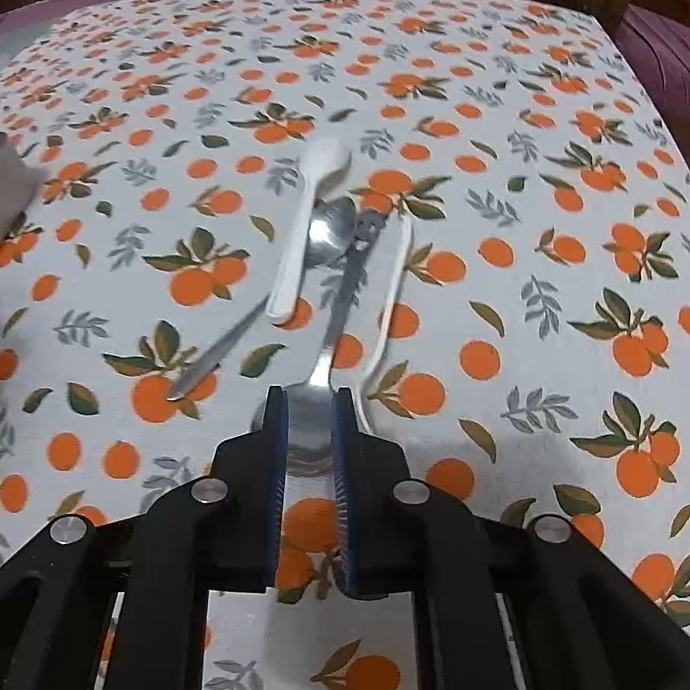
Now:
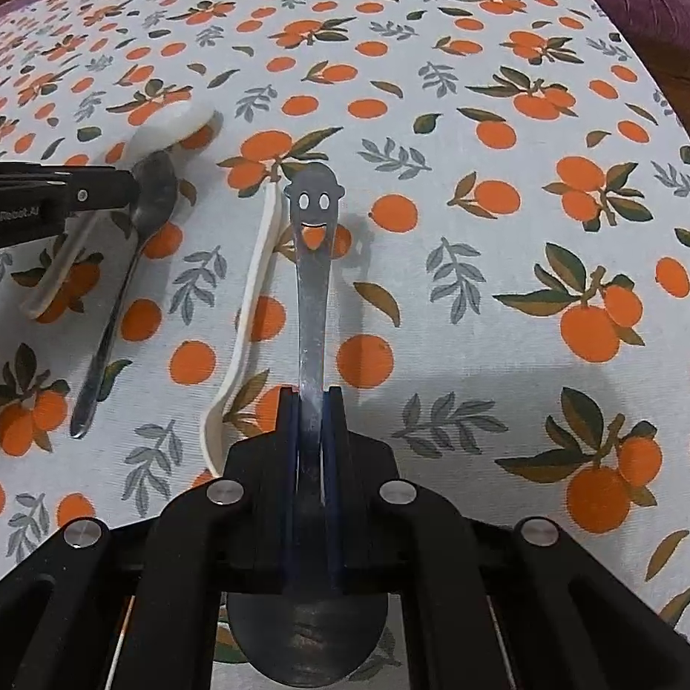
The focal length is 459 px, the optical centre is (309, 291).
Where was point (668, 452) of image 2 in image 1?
[684, 446]
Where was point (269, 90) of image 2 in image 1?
[386, 133]
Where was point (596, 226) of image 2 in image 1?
[638, 279]
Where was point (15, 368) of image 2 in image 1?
[154, 342]
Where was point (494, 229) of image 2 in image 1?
[568, 273]
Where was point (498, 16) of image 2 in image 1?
[566, 95]
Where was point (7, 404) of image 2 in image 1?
[145, 375]
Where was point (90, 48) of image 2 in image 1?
[197, 59]
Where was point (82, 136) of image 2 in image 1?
[208, 142]
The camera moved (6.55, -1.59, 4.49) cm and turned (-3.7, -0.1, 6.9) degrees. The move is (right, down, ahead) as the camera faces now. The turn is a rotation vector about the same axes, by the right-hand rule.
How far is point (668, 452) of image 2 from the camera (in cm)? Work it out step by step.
In image 1: (684, 446)
Lens distortion: too large to triangulate
Depth by eye: about 12.6 cm
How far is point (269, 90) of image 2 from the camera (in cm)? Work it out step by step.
In image 1: (386, 133)
Lens distortion: too large to triangulate
Depth by eye: about 26.2 cm
